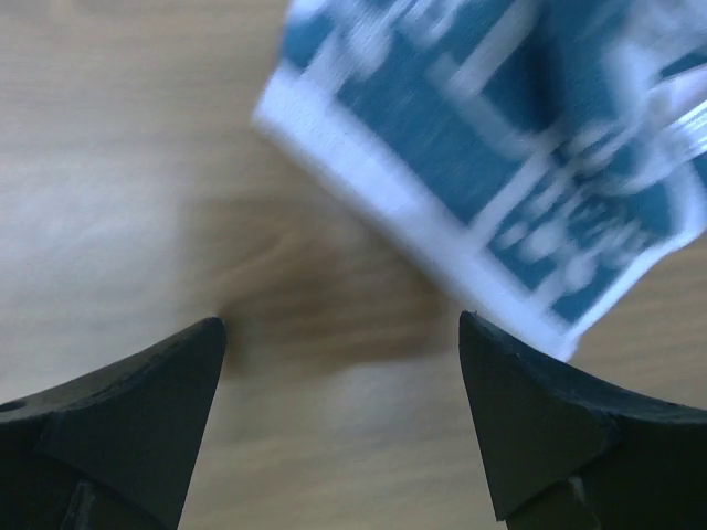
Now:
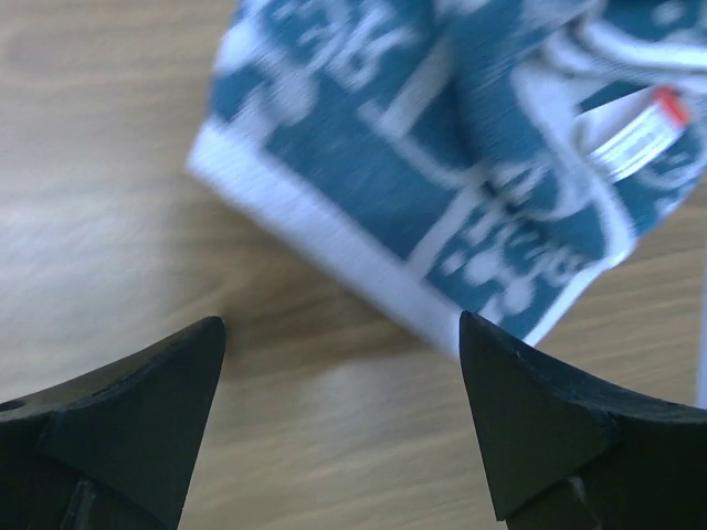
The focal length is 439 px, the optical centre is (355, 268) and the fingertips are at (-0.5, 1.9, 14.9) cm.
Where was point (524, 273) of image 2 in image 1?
[586, 249]
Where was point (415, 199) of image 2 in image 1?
[481, 164]
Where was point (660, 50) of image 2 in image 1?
out of view
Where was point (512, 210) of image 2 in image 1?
[579, 181]
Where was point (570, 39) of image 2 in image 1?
out of view
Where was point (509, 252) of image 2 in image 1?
[573, 226]
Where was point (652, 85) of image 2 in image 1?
out of view
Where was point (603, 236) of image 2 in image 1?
[674, 214]
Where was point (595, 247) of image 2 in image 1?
[665, 225]
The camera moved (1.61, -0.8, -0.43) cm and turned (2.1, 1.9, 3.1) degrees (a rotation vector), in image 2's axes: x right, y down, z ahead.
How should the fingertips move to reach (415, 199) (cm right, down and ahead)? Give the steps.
In image 1: (481, 164)
Lens distortion: small
With the camera's turn undone = (481, 164) rotated by (-2.1, -1.9, -3.1) degrees = (459, 176)
Disparity in x = 459 - 415 = 44 px
Pixels from centre = 459 - 355 = 104 px
Depth = (focal length * move right - pixels from centre * move ahead) / disparity = (439 * 1.61 - 104 * (-0.43)) / 44 = (706.79 - (-44.72)) / 44 = 751.51 / 44 = 17.1 cm
Right of the camera = (x - centre x) * depth / focal length = (415 - 355) * 17.1 / 439 = 2.3 cm
Down from the camera = (y - centre y) * depth / focal length = (199 - 268) * 17.1 / 439 = -2.7 cm
Offset = (right, down, depth) - fingertips = (2.3, -2.7, 17.1) - (-0.5, 1.9, 14.9) = (2.8, -4.6, 2.2) cm
Between the fingers? no
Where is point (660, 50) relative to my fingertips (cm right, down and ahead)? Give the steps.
In image 1: out of view, so can't triangulate
Estimated depth ~ 16.1 cm
Right of the camera ~ 11.3 cm
Down from the camera ~ -8.1 cm
Offset = (right, down, depth) - fingertips = (11.3, -8.1, 16.1) - (-0.5, 1.9, 14.9) = (11.8, -10.0, 1.2) cm
Between the fingers? no
